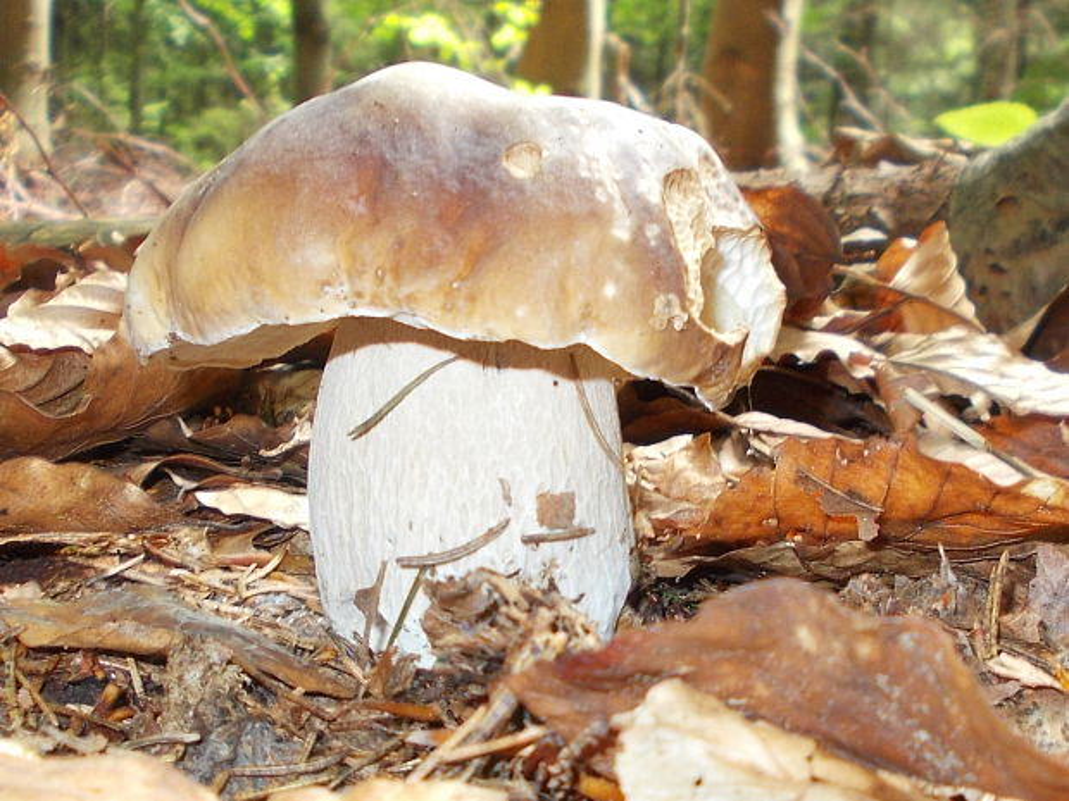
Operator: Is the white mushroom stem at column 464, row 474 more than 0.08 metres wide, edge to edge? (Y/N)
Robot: N
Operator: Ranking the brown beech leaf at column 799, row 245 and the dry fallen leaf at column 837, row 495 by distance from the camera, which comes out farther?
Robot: the brown beech leaf
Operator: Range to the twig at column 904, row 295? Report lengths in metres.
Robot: 0.350 metres
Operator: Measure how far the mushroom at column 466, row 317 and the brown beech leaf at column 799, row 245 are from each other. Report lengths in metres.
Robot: 0.142 metres
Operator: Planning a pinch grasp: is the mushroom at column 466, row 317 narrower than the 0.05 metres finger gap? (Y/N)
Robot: N
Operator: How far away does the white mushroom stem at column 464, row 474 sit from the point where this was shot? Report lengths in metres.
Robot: 0.248 metres
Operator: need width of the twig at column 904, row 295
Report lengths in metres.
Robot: 0.003 metres
